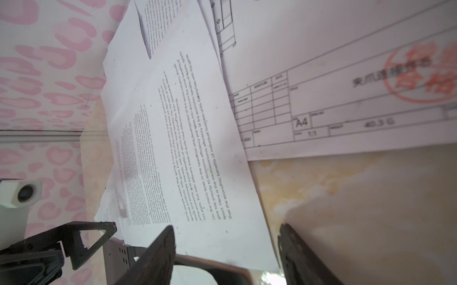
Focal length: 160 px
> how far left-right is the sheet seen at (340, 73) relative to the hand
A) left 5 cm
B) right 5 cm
B) right 5 cm
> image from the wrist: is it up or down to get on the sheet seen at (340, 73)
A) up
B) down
A) up
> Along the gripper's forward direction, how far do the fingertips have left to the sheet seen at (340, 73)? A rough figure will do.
2 cm
